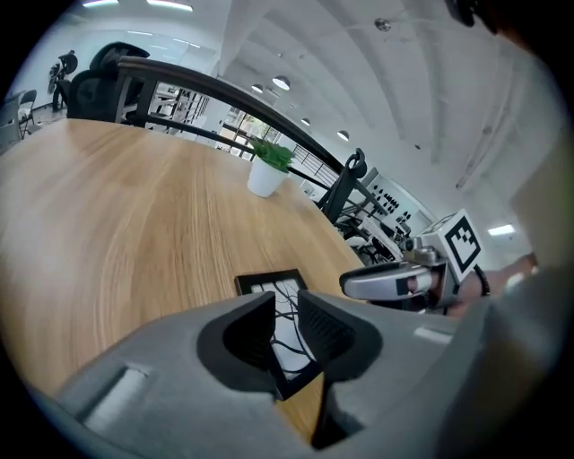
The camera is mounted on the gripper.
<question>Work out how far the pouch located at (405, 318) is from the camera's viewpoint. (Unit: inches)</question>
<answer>I don't see the pouch anywhere in the frame.</answer>
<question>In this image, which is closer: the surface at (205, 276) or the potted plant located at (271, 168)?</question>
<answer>The surface at (205, 276).</answer>
